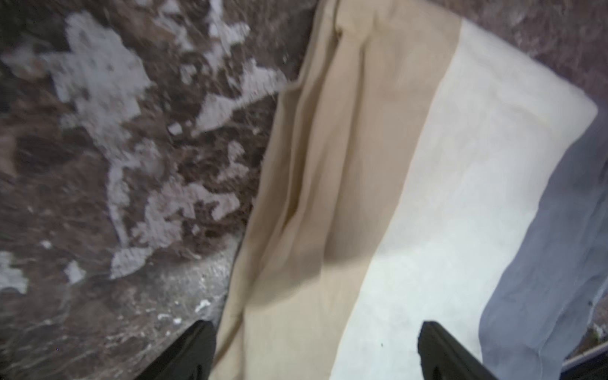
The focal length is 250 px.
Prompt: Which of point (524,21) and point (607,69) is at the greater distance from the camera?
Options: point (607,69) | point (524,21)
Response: point (607,69)

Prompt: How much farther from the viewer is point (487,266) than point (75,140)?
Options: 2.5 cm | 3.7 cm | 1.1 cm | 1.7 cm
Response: 3.7 cm

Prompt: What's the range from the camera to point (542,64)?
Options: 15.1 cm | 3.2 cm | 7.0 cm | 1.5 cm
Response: 15.1 cm

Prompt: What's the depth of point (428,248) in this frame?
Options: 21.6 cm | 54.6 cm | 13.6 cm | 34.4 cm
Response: 13.6 cm

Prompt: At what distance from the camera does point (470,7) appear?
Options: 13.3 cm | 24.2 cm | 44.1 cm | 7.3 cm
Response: 13.3 cm

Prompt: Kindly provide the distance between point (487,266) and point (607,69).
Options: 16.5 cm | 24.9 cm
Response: 16.5 cm

